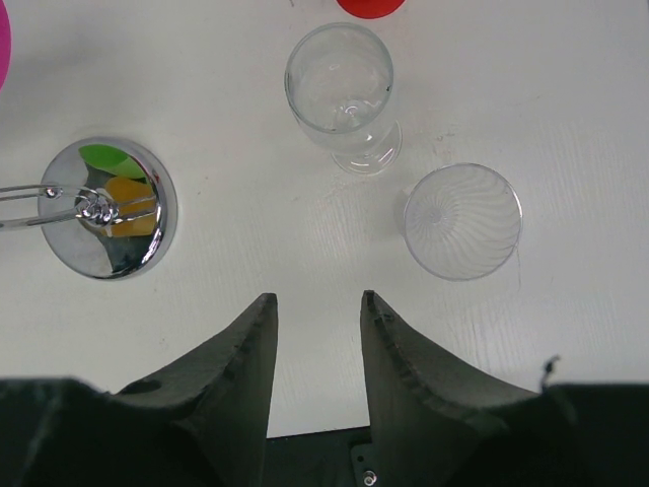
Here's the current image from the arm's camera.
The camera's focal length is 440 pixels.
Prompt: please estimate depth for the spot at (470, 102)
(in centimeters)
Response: 38.9 centimeters or so.

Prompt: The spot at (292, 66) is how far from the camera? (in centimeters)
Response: The camera is 20.1 centimeters from the spot at (292, 66).

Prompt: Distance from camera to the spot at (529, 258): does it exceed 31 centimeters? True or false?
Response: true

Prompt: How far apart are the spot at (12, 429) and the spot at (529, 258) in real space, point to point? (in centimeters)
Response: Straight line: 41.8 centimeters.

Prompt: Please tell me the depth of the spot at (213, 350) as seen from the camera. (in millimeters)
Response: Somewhere near 94 millimeters.

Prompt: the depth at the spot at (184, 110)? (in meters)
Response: Roughly 0.430 meters from the viewpoint.

